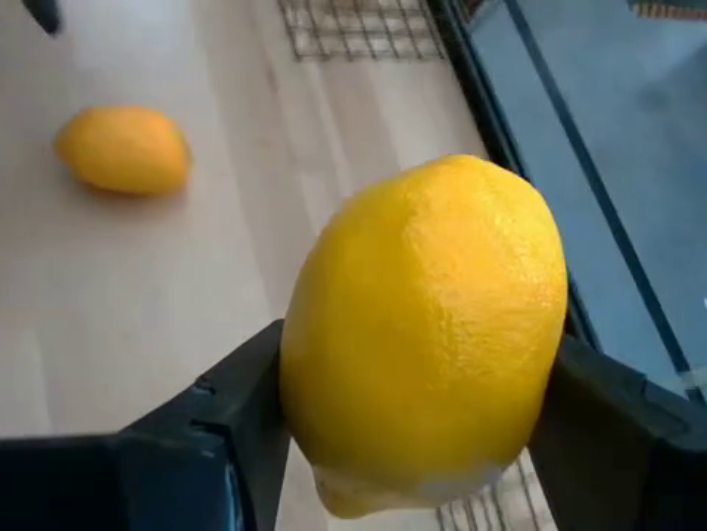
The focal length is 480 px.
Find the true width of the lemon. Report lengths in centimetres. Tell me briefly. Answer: About 5 centimeters across.
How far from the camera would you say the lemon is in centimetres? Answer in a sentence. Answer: Its depth is about 7 centimeters.
